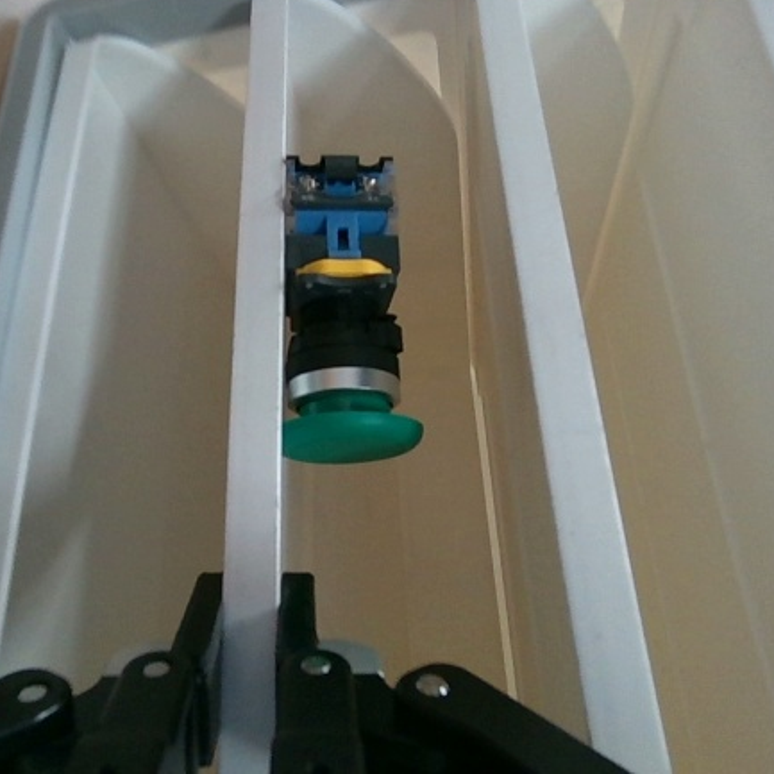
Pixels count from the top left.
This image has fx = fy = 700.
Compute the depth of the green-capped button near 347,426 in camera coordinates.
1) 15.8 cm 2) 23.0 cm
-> 1
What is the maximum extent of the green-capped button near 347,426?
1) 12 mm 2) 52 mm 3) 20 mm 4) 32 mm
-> 4
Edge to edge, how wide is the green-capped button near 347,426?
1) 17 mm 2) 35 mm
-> 1
